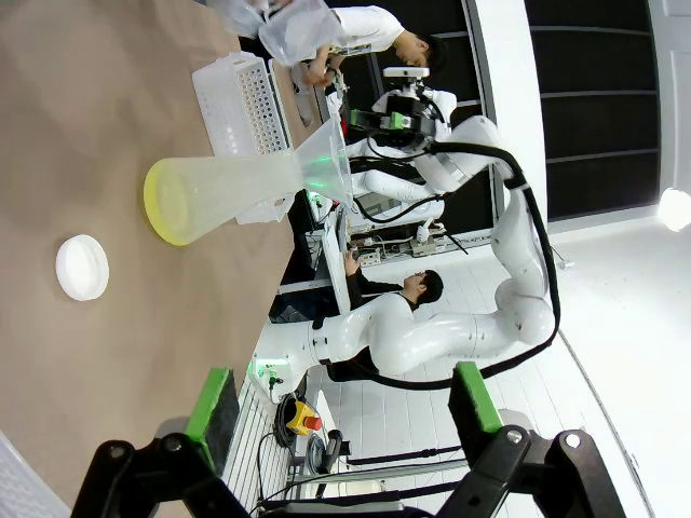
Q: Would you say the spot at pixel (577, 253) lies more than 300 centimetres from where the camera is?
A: Yes.
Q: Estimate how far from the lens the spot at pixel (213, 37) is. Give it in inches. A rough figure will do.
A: 25
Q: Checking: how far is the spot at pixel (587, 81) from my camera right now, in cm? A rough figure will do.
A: 378
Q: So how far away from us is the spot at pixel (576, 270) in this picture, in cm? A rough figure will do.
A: 409
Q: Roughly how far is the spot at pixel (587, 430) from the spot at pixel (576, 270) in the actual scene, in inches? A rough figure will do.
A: 89
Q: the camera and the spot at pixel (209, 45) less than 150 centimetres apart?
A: Yes.
